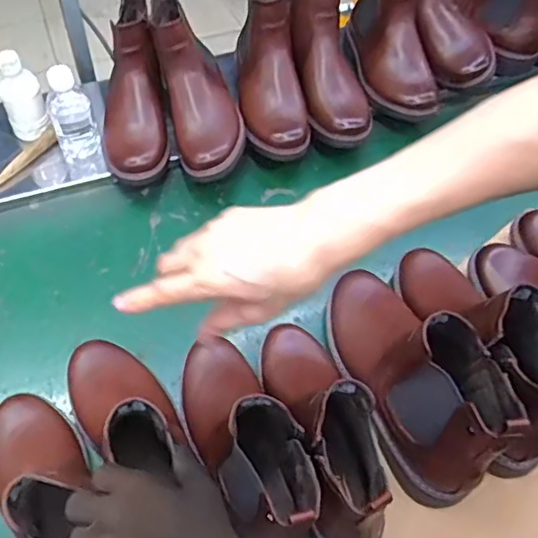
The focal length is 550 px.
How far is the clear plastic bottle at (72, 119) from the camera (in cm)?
79.4
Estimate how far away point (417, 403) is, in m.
0.508
